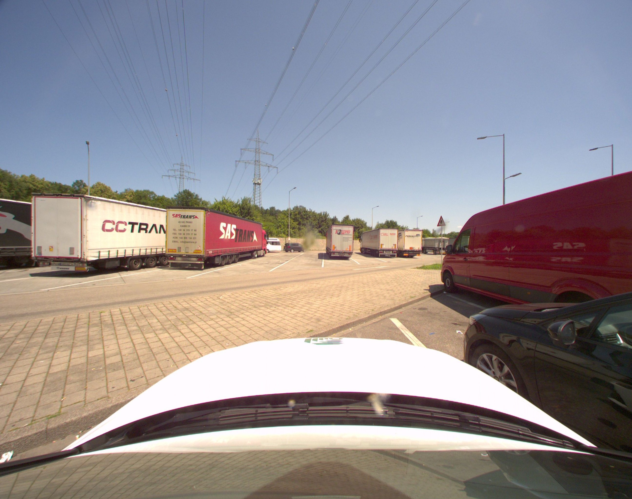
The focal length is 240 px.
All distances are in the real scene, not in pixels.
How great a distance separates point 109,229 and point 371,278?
46.1 feet

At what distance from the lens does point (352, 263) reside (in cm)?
2302

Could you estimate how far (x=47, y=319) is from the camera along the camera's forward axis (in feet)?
15.0

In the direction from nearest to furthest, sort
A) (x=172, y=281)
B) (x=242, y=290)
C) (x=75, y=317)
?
(x=75, y=317) < (x=242, y=290) < (x=172, y=281)

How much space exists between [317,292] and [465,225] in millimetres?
4929

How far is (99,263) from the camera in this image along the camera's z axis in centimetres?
1261

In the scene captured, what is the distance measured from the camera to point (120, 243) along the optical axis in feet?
44.1

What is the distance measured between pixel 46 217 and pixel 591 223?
19000 millimetres

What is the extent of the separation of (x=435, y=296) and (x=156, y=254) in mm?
17518

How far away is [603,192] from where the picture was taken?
339cm

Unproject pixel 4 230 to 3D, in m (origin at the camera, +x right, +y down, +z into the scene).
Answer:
(-17.70, -0.96, 13.26)

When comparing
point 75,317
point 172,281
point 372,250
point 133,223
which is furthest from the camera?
point 372,250

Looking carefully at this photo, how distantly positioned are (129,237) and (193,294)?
996cm

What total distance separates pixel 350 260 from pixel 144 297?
21.8 m

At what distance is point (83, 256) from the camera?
11.5m

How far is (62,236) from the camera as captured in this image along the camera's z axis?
11456 mm

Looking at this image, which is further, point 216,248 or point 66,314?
point 216,248

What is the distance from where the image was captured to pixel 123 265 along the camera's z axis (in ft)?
46.1

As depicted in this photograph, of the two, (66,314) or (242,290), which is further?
(242,290)

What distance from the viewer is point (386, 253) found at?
105ft

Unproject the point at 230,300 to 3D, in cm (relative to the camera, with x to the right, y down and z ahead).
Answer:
(-238, 136, 624)

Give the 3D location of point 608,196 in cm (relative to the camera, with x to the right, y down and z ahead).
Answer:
(405, -71, 333)
